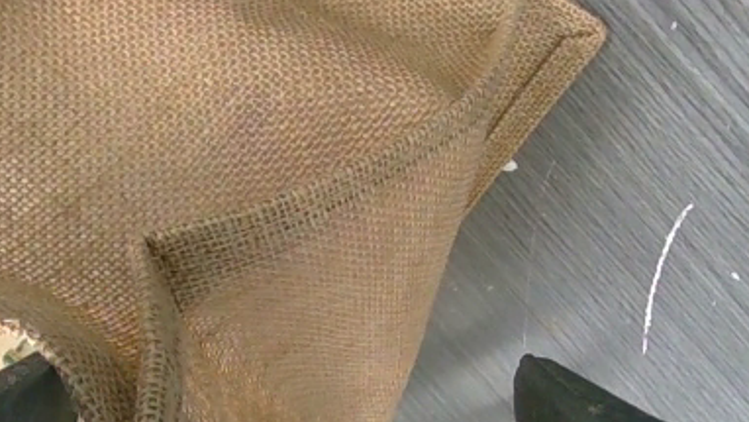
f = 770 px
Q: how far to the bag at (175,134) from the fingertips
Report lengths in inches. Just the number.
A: 3.2
